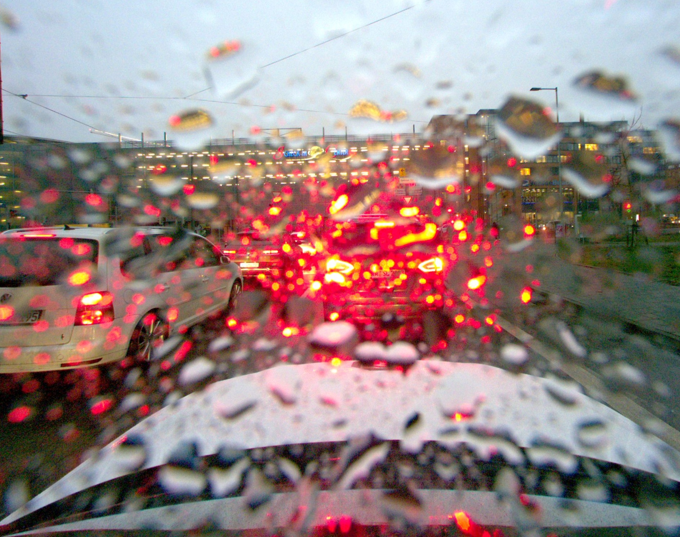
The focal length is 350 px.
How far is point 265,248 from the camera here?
1030 cm

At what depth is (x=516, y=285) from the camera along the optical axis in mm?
8632

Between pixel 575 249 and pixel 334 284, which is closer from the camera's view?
pixel 334 284

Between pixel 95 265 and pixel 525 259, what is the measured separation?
13.3 m

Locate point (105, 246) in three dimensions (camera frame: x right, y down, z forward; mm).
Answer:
(-2412, -248, 3906)

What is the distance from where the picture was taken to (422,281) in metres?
4.75

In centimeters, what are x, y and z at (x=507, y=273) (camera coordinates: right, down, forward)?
(510, 13, 1022)

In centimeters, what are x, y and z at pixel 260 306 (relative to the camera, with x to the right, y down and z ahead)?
(-217, 100, 1033)

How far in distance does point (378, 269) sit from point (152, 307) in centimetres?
274

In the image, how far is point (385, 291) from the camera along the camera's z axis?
4.76m

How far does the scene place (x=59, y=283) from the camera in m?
3.74

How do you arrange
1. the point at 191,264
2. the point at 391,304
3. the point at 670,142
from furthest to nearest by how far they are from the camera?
the point at 670,142, the point at 191,264, the point at 391,304

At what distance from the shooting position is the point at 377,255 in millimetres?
4828

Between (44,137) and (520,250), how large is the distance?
17.6 meters

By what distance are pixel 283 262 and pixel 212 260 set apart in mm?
4288

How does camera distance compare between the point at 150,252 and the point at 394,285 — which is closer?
the point at 150,252

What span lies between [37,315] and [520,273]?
10287mm

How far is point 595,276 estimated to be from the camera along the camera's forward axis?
839 centimetres

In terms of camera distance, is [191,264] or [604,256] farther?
[604,256]

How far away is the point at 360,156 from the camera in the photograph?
26.2 meters

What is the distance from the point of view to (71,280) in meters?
3.77

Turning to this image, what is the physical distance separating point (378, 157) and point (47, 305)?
24741mm

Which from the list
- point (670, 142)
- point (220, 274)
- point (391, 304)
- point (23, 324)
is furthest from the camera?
point (670, 142)
